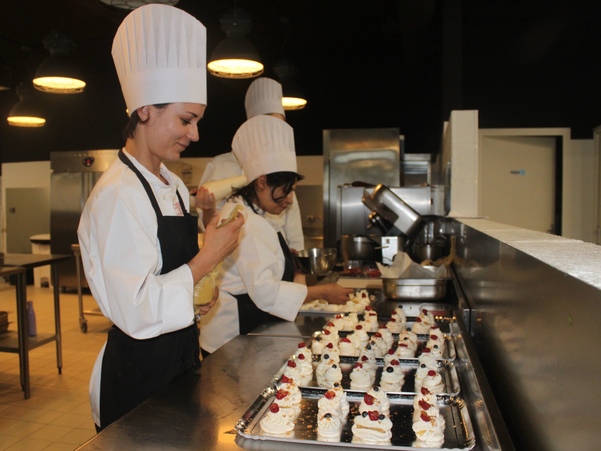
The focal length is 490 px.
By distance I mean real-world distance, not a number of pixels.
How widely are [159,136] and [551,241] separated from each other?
1074 mm

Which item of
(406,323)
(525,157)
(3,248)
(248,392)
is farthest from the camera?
(3,248)

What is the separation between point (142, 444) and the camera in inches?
39.2

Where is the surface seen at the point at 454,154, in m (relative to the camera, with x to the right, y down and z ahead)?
(0.91, -0.42, 2.93)

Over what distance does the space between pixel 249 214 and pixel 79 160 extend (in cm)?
630

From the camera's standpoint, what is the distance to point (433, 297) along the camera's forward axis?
2360 millimetres

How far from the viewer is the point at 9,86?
3.18 m

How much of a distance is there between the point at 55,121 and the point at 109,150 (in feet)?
6.79

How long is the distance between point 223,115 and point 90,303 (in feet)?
11.3

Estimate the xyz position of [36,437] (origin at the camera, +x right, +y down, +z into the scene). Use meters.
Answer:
(-1.61, 1.30, 2.94)

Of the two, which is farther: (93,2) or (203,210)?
(93,2)

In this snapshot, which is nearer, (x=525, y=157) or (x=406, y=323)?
(x=406, y=323)

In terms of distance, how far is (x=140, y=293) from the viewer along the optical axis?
129 cm

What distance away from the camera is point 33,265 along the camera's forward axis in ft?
11.8

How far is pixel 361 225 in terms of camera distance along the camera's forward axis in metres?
4.85

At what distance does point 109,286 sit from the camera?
1.29 metres

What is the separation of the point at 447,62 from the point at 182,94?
355 cm

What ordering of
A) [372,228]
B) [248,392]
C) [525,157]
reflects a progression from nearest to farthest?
1. [248,392]
2. [372,228]
3. [525,157]

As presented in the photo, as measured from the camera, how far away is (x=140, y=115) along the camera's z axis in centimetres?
148

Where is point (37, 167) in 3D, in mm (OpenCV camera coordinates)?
(-4798, -1053, 8822)

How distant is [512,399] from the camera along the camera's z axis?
109 cm

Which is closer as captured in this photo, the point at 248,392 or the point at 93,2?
the point at 248,392

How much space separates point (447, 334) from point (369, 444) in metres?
0.88
